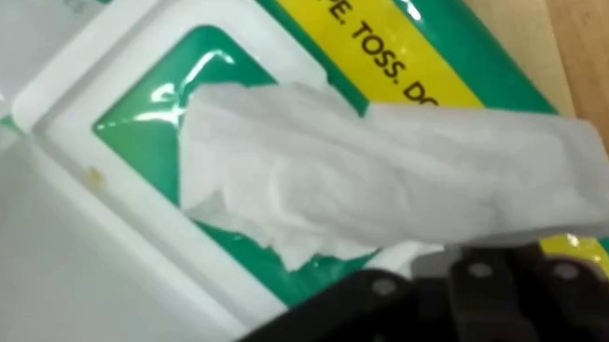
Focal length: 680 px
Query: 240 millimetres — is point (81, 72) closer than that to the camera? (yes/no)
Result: Yes.
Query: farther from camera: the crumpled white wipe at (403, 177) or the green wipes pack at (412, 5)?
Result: The green wipes pack.
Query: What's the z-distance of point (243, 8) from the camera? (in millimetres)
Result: 169 millimetres.
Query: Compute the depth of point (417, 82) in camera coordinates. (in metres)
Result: 0.179 metres.
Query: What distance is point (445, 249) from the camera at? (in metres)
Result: 0.146 metres.
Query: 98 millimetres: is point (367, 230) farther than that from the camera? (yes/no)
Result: Yes.
